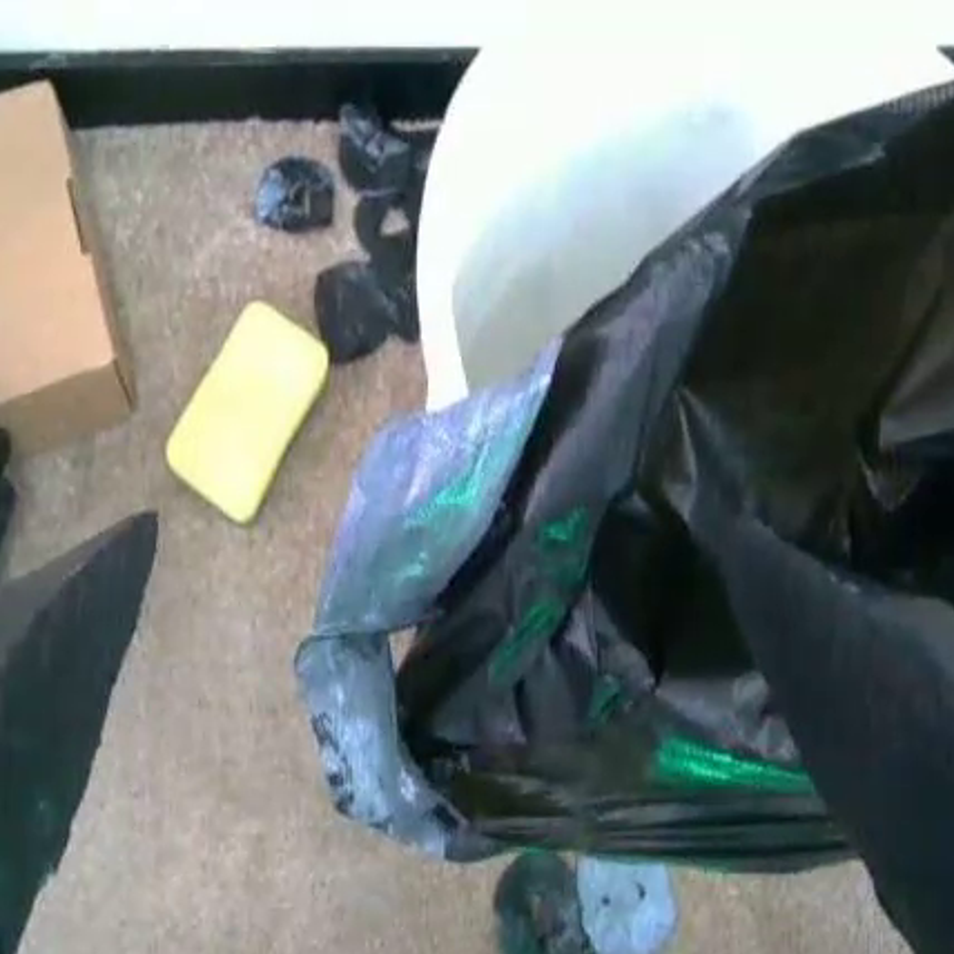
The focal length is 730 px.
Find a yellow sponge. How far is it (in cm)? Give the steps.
Pixel: (241, 417)
Endpoints: (199, 383), (292, 436)
Size in pixels = √((292 - 199)² + (436 - 383)²) = 107 px
Actual size ≈ 7.0 cm
Distance = focal length × actual size / size in pixels = 730 × 7.0 / 107 = 47.8 cm
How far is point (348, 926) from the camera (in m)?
0.44
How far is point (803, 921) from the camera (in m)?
0.46
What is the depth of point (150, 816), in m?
0.45
